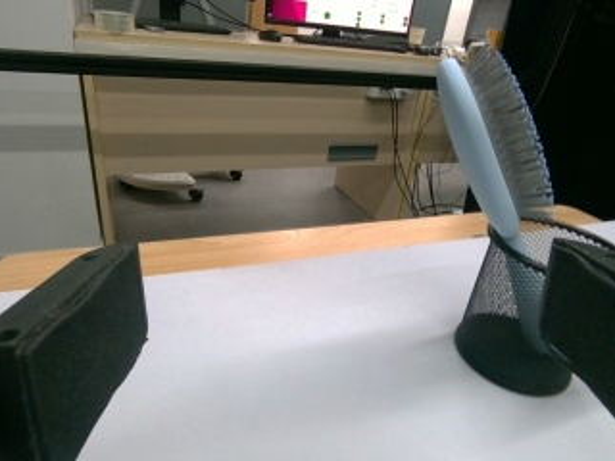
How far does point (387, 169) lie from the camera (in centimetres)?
180.3

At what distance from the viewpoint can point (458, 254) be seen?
459 millimetres

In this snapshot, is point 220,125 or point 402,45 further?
point 402,45

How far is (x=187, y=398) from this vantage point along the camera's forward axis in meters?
0.253

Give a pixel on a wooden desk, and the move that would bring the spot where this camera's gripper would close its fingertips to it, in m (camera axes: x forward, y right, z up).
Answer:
(256, 106), offset (1.281, -0.179, 0.423)

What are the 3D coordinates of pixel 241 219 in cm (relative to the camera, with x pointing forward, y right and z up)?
(186.0, -29.7, 4.7)

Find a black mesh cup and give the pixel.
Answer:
[517,312]

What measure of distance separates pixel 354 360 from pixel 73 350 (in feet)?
0.844

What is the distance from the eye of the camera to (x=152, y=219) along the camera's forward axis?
5.805 ft

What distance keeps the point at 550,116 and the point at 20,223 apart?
5.617 ft

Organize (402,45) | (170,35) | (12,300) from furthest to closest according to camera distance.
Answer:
(402,45), (170,35), (12,300)

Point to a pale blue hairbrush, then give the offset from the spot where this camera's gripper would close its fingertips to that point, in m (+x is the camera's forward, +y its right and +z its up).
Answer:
(492, 152), offset (0.115, 0.094, 0.050)

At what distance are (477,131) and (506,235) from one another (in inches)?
2.82

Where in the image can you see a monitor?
(343, 12)

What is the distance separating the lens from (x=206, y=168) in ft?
4.747

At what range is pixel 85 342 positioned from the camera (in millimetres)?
67

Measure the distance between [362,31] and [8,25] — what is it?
1.238 metres

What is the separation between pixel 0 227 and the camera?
123.2 cm

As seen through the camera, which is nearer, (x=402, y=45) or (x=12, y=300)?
(x=12, y=300)

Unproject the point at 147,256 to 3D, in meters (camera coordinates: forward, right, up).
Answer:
(0.426, -0.166, -0.027)

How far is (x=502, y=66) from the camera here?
0.226 m
